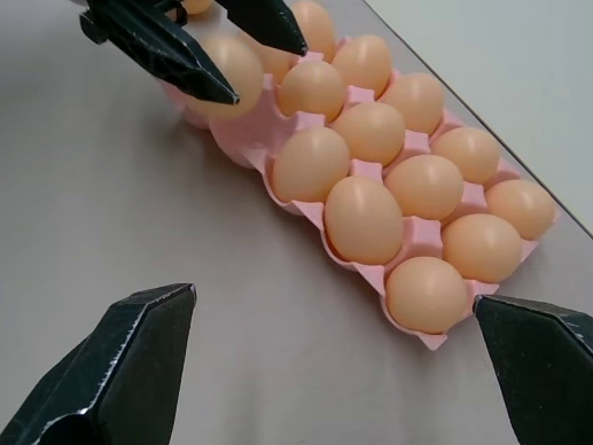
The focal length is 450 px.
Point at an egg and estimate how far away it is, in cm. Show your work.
Location: (364, 226)
Edge pixels: (363, 177), (363, 263)
Apparent size = 263 - 177 = 86 px
Physical size: about 4.4 cm
Depth = focal length * physical size / apparent size = 450 * 4.4 / 86 = 23.0 cm
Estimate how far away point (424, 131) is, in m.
0.282
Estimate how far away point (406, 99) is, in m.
0.277
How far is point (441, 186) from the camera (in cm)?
24.0
